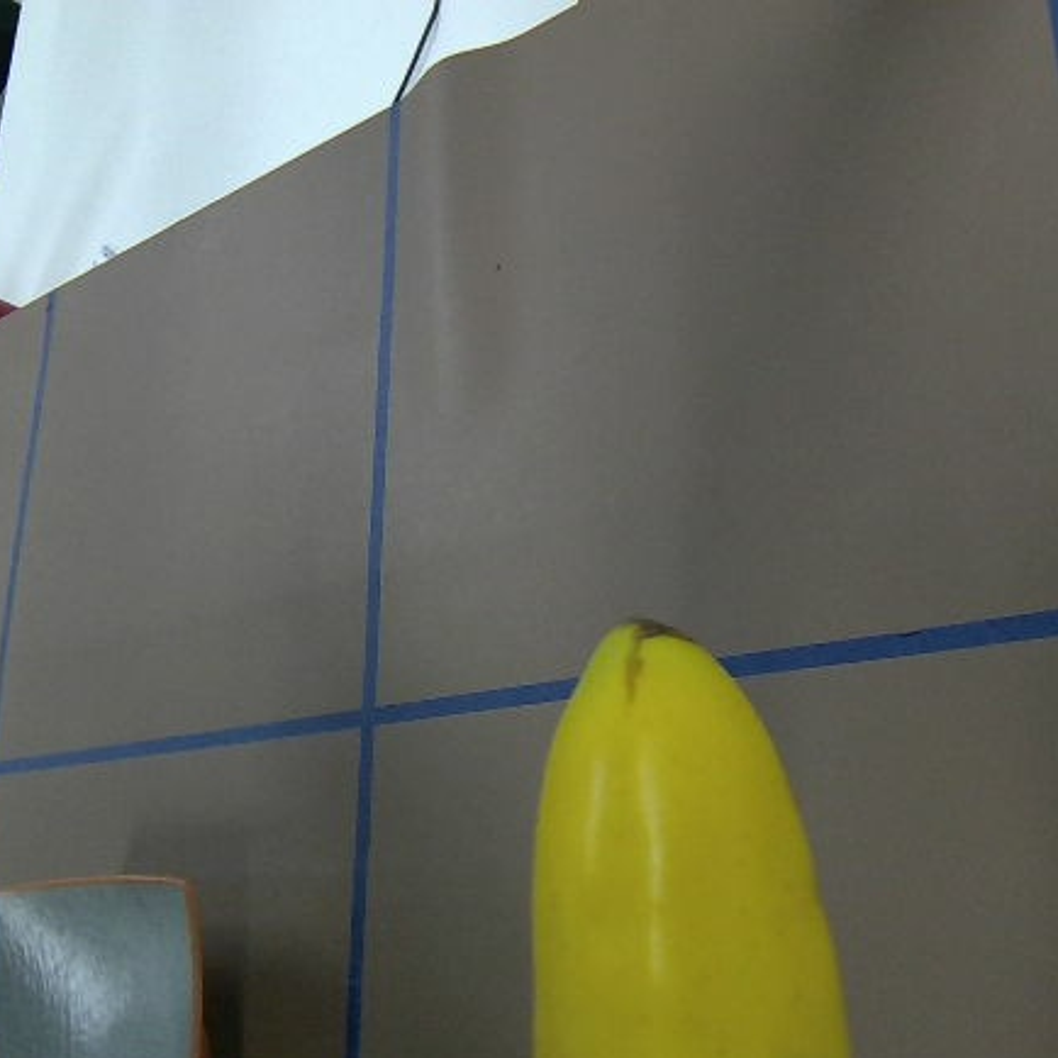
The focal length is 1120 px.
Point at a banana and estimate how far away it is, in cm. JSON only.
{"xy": [688, 993], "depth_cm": 13.7}
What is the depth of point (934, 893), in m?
0.425
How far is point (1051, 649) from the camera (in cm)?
41.9
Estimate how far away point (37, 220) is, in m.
1.236
